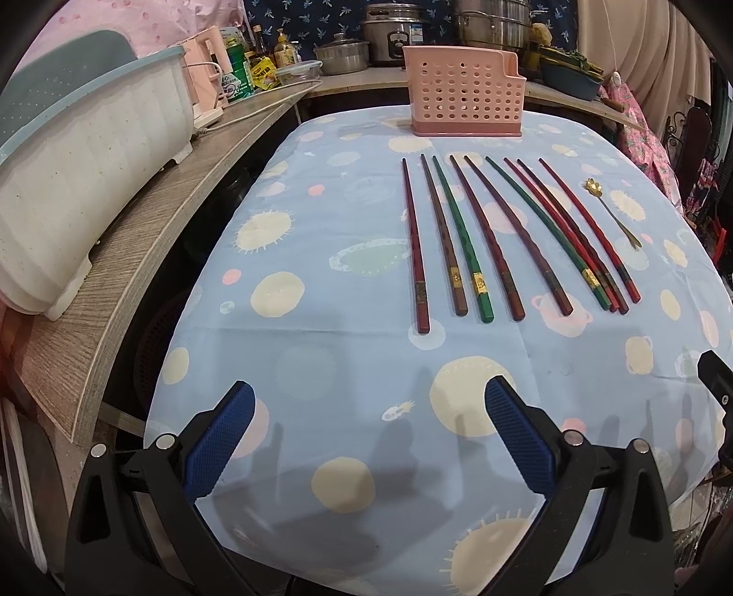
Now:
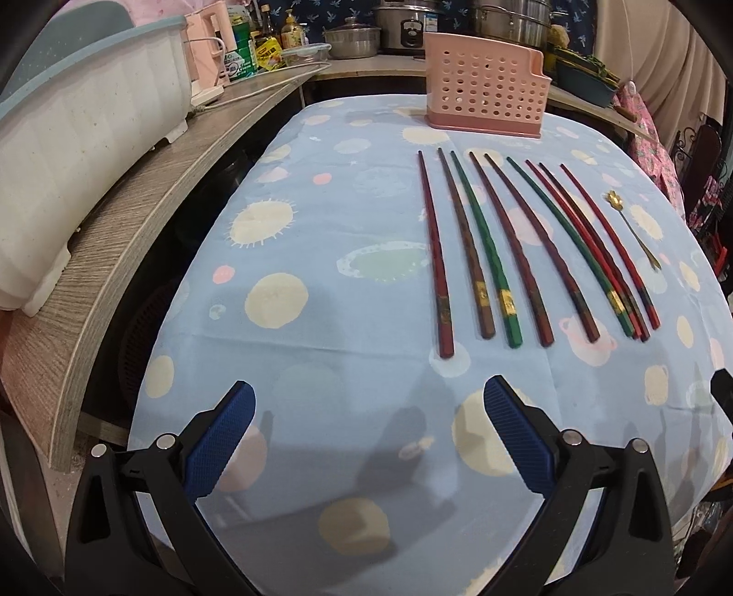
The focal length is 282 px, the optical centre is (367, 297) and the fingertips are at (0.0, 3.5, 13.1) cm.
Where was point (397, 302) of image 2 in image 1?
[381, 289]
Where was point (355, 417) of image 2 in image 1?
[344, 387]
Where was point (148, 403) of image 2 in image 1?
[165, 389]
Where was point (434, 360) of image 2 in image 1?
[413, 335]
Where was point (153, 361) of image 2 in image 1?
[170, 352]
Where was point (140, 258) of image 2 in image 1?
[159, 263]
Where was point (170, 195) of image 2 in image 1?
[182, 209]
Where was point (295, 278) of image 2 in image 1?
[294, 275]
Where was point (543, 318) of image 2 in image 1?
[514, 296]
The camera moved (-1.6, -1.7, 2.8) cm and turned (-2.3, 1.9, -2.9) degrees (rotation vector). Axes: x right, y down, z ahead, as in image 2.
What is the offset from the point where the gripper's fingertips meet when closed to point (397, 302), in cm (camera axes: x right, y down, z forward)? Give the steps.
In image 1: (381, 289)
Lens distortion: small
Corrected for the turn = (381, 289) rotated by (2.3, -1.9, 2.9) degrees = (372, 278)
Parallax in x = 372 - 397 = -25 px
Pixels from centre = 372 - 367 = 5 px
Depth = (focal length * move right - pixels from centre * move ahead) / parallax = (282 * (-1.6) - 5 * 2.8) / (-25) = (-451.2 - 14) / (-25) = -465.2 / (-25) = 18.6 cm
Right of the camera = (x - centre x) * depth / focal length = (397 - 367) * 18.6 / 282 = 2.0 cm
Down from the camera = (y - centre y) * depth / focal length = (302 - 297) * 18.6 / 282 = 0.3 cm
From the fingertips = (right, down, depth) - fingertips = (2.0, 0.3, 18.6) - (0.0, 3.5, 13.1) = (2.0, -3.2, 5.5) cm
Would the fingertips close on that exact spot? no
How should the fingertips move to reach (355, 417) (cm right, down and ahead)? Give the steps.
In image 1: (344, 387)
Lens distortion: too large to triangulate
Estimated depth ~ 14.2 cm
Right of the camera ~ -0.6 cm
Down from the camera ~ 6.5 cm
From the fingertips = (right, down, depth) - fingertips = (-0.6, 6.5, 14.2) - (0.0, 3.5, 13.1) = (-0.6, 3.0, 1.1) cm
Would the fingertips close on that exact spot? no
